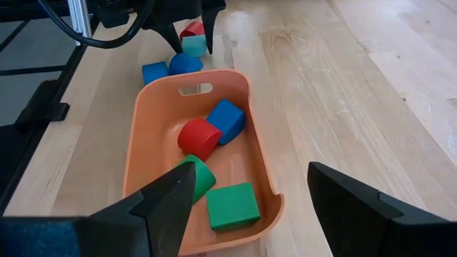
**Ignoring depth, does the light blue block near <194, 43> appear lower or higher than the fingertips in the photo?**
higher

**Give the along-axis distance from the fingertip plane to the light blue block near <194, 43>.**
25.3 cm

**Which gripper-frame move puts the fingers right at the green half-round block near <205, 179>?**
3.3 cm left; 5.5 cm down; 7.6 cm forward

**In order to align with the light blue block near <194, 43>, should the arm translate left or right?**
left

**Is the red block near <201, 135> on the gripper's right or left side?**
left

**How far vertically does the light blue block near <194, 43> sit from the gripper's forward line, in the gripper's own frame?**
5.4 cm up

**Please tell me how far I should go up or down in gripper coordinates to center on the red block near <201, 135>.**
2.4 cm down

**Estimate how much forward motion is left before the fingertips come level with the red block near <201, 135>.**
10.0 cm

